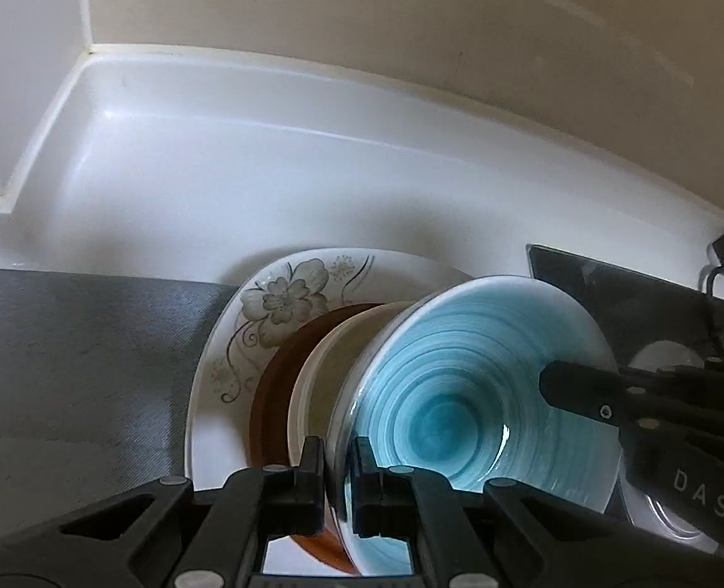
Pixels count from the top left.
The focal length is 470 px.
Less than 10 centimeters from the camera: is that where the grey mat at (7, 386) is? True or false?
false
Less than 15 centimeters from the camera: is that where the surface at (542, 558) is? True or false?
true
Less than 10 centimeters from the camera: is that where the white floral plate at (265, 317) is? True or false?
false
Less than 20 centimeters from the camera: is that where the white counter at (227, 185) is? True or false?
false
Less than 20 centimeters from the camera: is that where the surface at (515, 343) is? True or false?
true
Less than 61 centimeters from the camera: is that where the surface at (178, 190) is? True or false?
true
